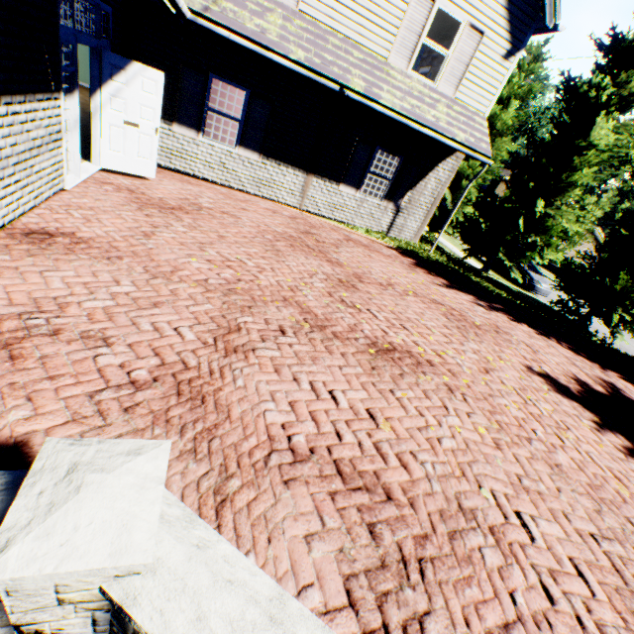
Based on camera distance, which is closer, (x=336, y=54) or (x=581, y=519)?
(x=581, y=519)

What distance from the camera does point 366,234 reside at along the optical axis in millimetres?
11023

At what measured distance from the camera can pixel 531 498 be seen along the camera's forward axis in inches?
128

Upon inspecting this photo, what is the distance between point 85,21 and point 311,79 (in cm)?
515

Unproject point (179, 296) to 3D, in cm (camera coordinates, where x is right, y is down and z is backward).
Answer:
(-186, -28, -429)

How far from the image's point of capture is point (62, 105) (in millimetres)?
5070

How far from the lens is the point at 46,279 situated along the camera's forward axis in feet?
12.2

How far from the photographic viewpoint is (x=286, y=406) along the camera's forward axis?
10.5ft

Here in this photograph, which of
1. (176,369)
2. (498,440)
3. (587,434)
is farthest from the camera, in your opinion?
(587,434)

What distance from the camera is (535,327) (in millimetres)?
8289

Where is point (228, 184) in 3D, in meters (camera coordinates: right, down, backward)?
(-2.69, -4.02, -9.63)

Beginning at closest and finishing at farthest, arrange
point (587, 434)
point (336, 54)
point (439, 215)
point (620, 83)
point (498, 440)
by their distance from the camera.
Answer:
point (498, 440)
point (587, 434)
point (336, 54)
point (620, 83)
point (439, 215)

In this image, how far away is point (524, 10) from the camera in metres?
8.67

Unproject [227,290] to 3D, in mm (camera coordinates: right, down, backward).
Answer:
(-1361, -399, -4812)

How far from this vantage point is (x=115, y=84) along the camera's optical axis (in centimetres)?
646

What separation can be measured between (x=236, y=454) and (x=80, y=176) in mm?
6640

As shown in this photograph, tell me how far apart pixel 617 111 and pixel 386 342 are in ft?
52.8

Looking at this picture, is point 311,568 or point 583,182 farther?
point 583,182

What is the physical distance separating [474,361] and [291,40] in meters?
8.13

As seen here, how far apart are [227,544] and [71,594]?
53 cm

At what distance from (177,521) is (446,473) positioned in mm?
2662

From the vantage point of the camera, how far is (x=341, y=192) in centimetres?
1050

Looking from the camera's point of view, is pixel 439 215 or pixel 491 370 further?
pixel 439 215
